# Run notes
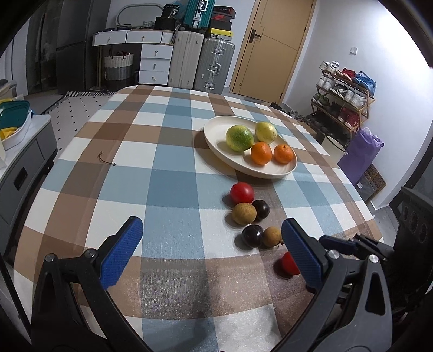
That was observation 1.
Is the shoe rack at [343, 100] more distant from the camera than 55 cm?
yes
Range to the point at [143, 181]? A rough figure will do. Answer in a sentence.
The point at [143, 181] lies at roughly 21 cm from the camera.
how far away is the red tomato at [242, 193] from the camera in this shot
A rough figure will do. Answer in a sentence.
The camera sees the red tomato at [242, 193] at a depth of 21 cm.
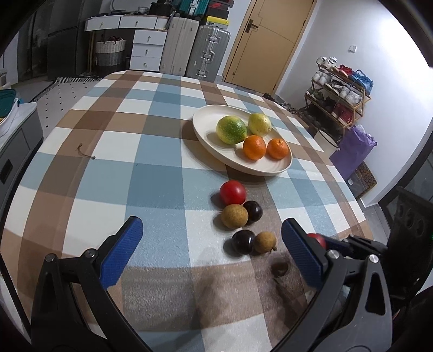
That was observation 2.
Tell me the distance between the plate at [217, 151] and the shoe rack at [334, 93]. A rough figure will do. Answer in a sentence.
A straight line from the plate at [217, 151] to the shoe rack at [334, 93] would be 168 cm long.
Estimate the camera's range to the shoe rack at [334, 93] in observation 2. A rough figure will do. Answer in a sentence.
The range from the camera to the shoe rack at [334, 93] in observation 2 is 117 cm.
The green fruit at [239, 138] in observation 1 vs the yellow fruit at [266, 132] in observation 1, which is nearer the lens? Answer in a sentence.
Of the green fruit at [239, 138] in observation 1 and the yellow fruit at [266, 132] in observation 1, the lower depth value goes to the green fruit.
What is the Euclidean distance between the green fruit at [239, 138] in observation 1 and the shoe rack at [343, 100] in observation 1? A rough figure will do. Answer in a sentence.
The shoe rack at [343, 100] in observation 1 lies at a distance from the green fruit at [239, 138] in observation 1 of about 159 cm.
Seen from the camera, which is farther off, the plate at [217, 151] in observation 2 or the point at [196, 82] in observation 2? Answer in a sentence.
Measured from the camera, the farther of the plate at [217, 151] in observation 2 and the point at [196, 82] in observation 2 is the point at [196, 82] in observation 2.
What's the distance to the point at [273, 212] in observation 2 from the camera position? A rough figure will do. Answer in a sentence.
The z-distance from the camera to the point at [273, 212] in observation 2 is 22 cm.
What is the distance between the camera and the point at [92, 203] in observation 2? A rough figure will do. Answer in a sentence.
The depth of the point at [92, 203] in observation 2 is 14 cm.
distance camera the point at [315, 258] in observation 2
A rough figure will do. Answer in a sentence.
The distance from the camera to the point at [315, 258] in observation 2 is 6 cm.
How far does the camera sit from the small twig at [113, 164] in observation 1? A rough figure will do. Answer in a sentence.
From where the picture was taken, the small twig at [113, 164] in observation 1 is about 22 cm away.
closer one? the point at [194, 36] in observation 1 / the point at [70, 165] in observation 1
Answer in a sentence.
In the comparison between the point at [194, 36] in observation 1 and the point at [70, 165] in observation 1, the closer to the camera is the point at [70, 165] in observation 1.
